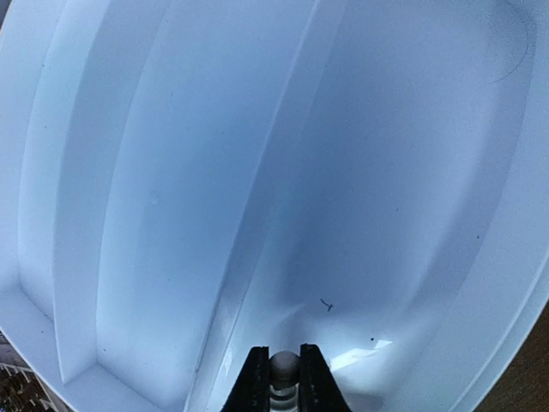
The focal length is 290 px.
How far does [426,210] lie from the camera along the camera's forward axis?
92mm

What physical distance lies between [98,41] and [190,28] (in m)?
0.04

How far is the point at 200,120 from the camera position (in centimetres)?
10.9

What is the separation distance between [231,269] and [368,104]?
80mm

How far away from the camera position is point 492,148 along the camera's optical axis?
0.08 meters

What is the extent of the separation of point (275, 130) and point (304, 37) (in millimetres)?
37

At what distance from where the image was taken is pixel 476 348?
0.09 m

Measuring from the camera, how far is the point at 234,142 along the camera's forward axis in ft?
0.35

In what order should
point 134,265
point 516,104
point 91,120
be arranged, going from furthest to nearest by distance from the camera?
1. point 134,265
2. point 91,120
3. point 516,104

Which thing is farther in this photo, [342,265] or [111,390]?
[111,390]

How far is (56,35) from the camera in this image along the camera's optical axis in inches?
5.04

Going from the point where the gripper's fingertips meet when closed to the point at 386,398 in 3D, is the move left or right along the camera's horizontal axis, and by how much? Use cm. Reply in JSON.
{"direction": "right", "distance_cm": 4.6}

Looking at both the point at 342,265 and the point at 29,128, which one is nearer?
the point at 342,265

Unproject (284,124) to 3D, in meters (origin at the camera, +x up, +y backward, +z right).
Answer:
(0.028, -0.100, 0.002)

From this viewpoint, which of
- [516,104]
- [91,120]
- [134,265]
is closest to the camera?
[516,104]

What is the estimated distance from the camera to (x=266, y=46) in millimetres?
99

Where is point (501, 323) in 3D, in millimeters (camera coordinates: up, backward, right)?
(-49, -88, 91)

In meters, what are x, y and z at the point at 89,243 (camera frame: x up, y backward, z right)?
(-0.020, -0.123, -0.094)

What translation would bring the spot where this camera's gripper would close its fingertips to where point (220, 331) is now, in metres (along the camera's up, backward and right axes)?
(-0.001, -0.025, -0.027)

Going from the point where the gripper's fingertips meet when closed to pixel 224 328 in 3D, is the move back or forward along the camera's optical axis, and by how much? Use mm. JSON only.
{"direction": "forward", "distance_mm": 24}

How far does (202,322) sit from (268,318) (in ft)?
0.10

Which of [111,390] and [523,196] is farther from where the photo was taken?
[111,390]

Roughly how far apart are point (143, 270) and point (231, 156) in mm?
69

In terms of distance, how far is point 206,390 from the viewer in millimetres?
125

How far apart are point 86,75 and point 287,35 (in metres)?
0.08

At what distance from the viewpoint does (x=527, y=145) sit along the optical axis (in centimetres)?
7.8

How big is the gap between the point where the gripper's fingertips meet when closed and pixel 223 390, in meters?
0.06
